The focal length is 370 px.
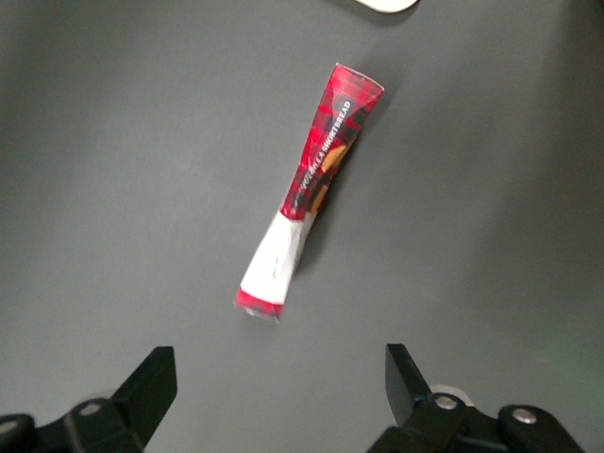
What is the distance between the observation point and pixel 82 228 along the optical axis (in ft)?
1.315

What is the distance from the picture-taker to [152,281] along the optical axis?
0.413 meters

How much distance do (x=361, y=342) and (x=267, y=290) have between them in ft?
0.553

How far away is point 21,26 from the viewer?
357mm

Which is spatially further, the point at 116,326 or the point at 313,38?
the point at 116,326

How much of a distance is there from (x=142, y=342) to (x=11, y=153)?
0.813ft

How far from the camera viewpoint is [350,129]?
0.290 m

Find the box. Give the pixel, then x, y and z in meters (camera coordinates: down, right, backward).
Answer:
(307, 193), at (-0.030, 0.002, -0.298)

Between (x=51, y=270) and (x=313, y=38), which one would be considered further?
(x=51, y=270)

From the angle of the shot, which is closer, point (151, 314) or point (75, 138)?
point (75, 138)

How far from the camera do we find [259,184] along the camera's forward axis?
0.387 m

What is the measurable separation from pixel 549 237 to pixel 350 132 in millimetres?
255

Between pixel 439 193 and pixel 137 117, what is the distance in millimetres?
324

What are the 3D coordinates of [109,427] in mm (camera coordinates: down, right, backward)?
(50, -50, -94)

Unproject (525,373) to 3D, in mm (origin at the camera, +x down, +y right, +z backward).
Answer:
(164, 255, -420)

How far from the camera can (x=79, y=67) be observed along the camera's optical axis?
0.362 metres

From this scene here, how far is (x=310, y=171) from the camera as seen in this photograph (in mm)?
296

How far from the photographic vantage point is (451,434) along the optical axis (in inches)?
3.55
